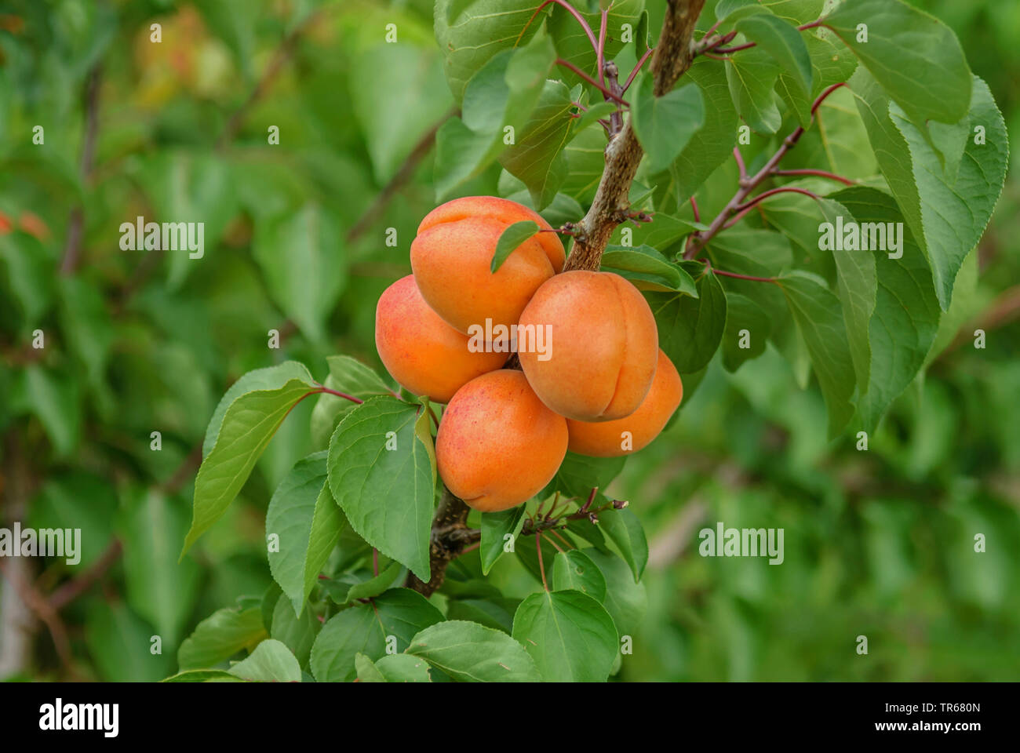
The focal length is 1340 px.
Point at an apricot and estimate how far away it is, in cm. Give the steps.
Location: (470, 261)
Opposite edges: (411, 263), (562, 260)
Apparent size = √((562 − 411)² + (263 − 260)²) = 151 px
Physical size ≈ 4.5 cm
Distance from the camera = focal length × physical size ÷ apparent size = 1340 × 4.5 ÷ 151 = 39.9 cm
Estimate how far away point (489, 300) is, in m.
0.40
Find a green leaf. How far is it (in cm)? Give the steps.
Location: (893, 309)
Opposite edges: (874, 427), (887, 195)
Apparent size = √((887 − 874)² + (427 − 195)²) = 232 px
Physical size ≈ 8.1 cm
Distance from the camera = focal length × physical size ÷ apparent size = 1340 × 8.1 ÷ 232 = 46.8 cm
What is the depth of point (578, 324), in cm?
38.7
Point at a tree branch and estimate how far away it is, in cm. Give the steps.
Location: (444, 542)
Opposite edges: (424, 595), (460, 499)
Apparent size = √((460 − 424)² + (595 − 499)²) = 103 px
Physical size ≈ 3.5 cm
Distance from the camera = focal length × physical size ÷ apparent size = 1340 × 3.5 ÷ 103 = 45.5 cm
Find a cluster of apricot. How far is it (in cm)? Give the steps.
Location: (553, 383)
Opposite edges: (412, 243), (621, 454)
Apparent size = √((621 − 412)² + (454 − 243)²) = 297 px
Physical size ≈ 8.9 cm
Distance from the camera = focal length × physical size ÷ apparent size = 1340 × 8.9 ÷ 297 = 40.2 cm
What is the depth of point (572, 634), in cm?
41.7
